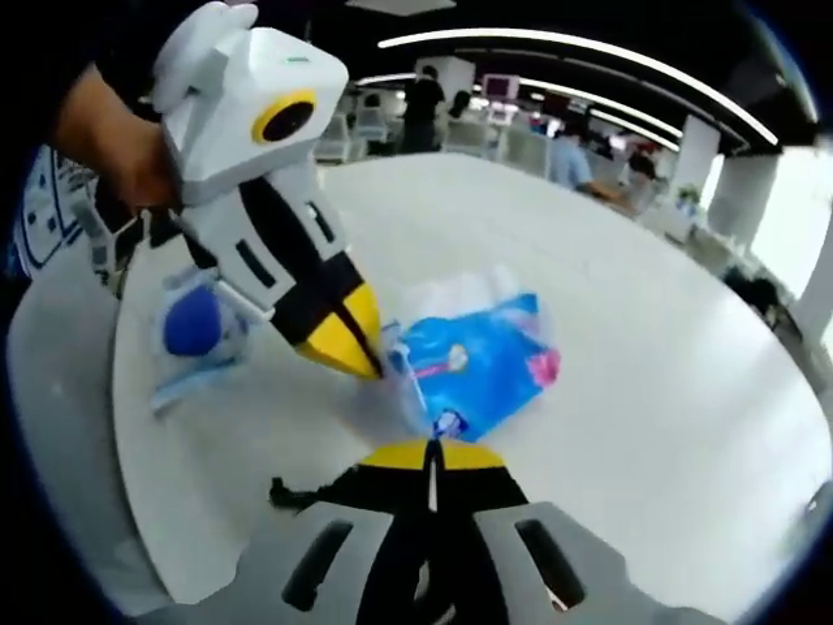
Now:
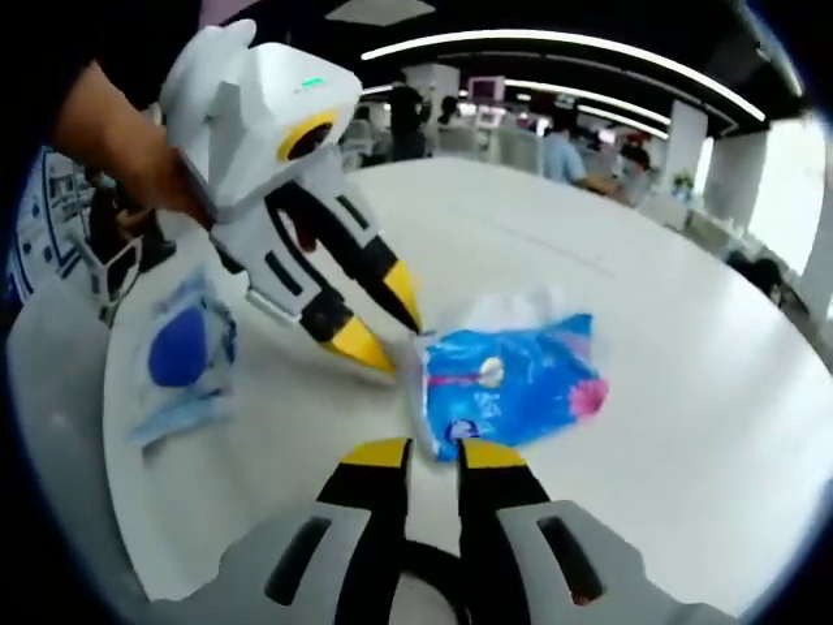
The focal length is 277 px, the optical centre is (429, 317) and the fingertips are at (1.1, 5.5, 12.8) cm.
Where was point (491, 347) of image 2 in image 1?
[455, 332]
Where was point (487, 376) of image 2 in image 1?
[454, 362]
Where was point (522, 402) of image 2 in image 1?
[485, 386]
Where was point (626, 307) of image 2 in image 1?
[606, 312]
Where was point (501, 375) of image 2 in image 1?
[465, 360]
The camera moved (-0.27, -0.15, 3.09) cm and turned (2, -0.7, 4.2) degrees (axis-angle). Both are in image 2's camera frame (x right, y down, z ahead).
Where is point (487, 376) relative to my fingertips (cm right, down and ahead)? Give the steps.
In image 1: (454, 362)
Lens distortion: too large to triangulate
Estimated depth ≈ 15.0 cm
Right of the camera = (x − centre x) × depth ÷ focal length = (487 − 429) × 15.0 ÷ 277 = 3.1 cm
Down from the camera = (y − centre y) × depth ÷ focal length = (376 − 317) × 15.0 ÷ 277 = 3.2 cm
From the fingertips = (right, down, depth) − fingertips = (3.1, 3.2, 15.0) − (1.1, 5.5, 12.8) = (2.0, -2.3, 2.2) cm
Between the fingers? no
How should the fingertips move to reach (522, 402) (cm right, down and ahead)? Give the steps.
In image 1: (485, 386)
Lens distortion: too large to triangulate
Estimated depth ≈ 15.0 cm
Right of the camera ≈ 5.4 cm
Down from the camera ≈ 5.0 cm
From the fingertips = (right, down, depth) − fingertips = (5.4, 5.0, 15.0) − (1.1, 5.5, 12.8) = (4.3, -0.5, 2.2) cm
Between the fingers? no
